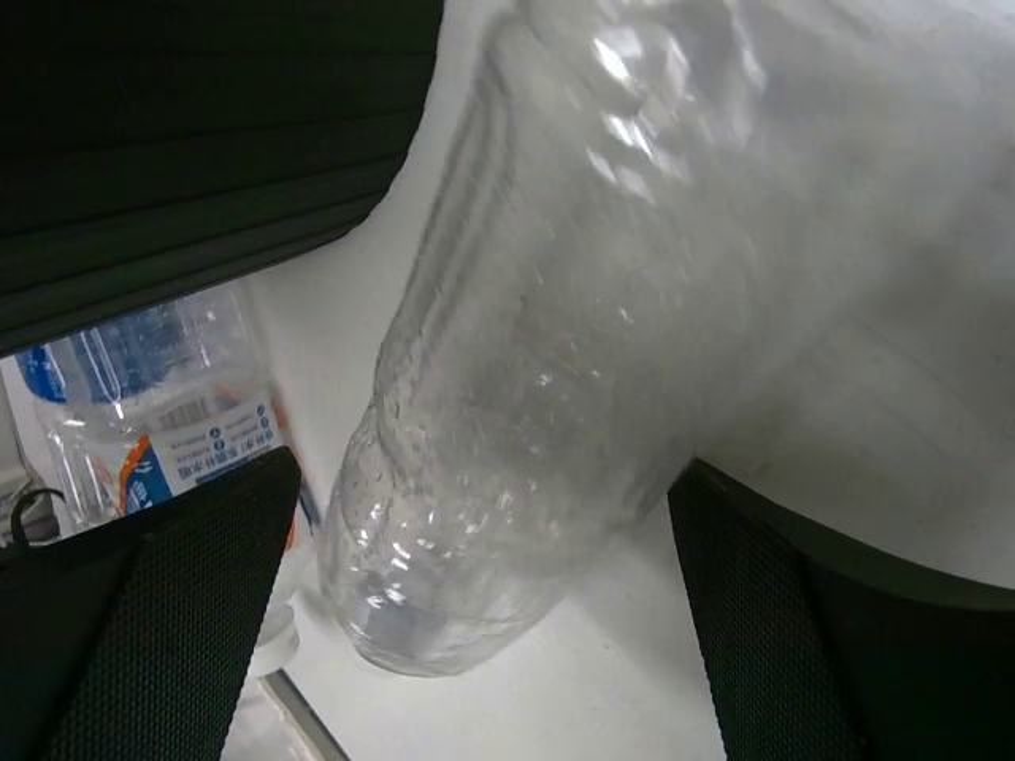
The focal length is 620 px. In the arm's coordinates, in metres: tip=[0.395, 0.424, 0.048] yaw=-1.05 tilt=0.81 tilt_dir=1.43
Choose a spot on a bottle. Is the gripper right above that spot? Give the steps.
Bottle: pixel (540, 397)
Spot straight below the gripper: (532, 429)
Gap right in the image: about 0.001 m
Gap up in the image: about 0.010 m
Image right, in the arm's axes = (cos(yaw), sin(yaw)) = (cos(-1.05), sin(-1.05)) = (0.498, -0.867)
Image up, in the arm's axes = (-sin(yaw), cos(yaw)) = (0.867, 0.498)
Move = gap right * image right + gap up * image up = 0.001 * (0.498, -0.867) + 0.010 * (0.867, 0.498) = (0.009, 0.004) m
Goal = tip + move = (0.395, 0.424) + (0.009, 0.004) = (0.404, 0.428) m
Distance to move = sqrt(0.009^2 + 0.004^2) = 0.010 m
Lined up (within 0.02 m)? 0.010 < 0.02, so yes
